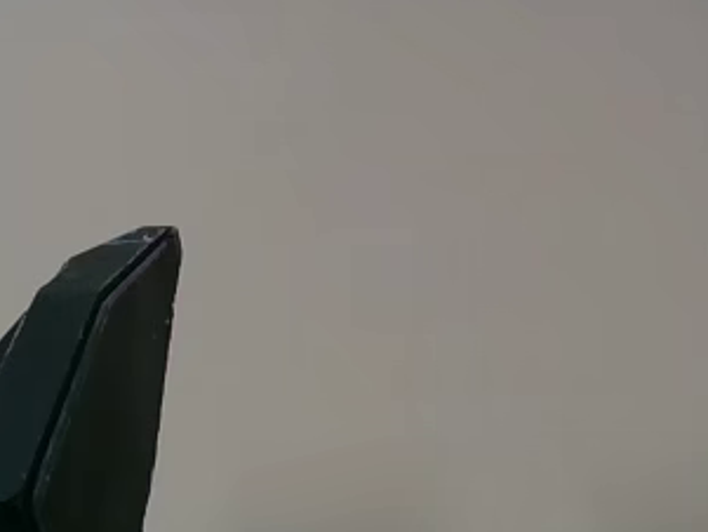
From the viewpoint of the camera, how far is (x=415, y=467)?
211 mm

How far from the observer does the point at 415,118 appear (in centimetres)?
33.1

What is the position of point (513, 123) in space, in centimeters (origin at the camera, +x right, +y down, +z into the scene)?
(5.8, -5.1, 33.1)

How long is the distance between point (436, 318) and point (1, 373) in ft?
0.557

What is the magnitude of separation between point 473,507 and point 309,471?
37 millimetres

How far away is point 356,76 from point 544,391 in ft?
0.557

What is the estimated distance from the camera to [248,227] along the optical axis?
0.914 feet

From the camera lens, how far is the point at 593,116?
33.6cm

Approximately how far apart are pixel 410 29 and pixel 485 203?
0.129 m

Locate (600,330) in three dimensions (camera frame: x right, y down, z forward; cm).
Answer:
(6.6, 1.7, 24.8)

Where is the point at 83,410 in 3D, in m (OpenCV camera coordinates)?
(-0.025, 0.013, 0.088)

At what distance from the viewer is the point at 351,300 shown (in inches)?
10.03

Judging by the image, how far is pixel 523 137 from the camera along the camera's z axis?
32.4 cm

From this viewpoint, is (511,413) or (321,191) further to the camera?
(321,191)

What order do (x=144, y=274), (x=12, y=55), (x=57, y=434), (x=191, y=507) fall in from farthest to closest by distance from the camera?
1. (x=12, y=55)
2. (x=191, y=507)
3. (x=144, y=274)
4. (x=57, y=434)

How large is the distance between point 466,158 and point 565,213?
0.041 metres

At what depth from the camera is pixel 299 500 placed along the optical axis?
204mm

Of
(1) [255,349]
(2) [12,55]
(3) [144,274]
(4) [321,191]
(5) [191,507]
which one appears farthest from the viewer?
(2) [12,55]

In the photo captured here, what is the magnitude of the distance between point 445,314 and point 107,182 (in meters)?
0.119

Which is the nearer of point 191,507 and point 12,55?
point 191,507

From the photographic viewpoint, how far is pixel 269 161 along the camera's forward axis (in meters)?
0.307

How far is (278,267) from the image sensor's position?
0.869 ft
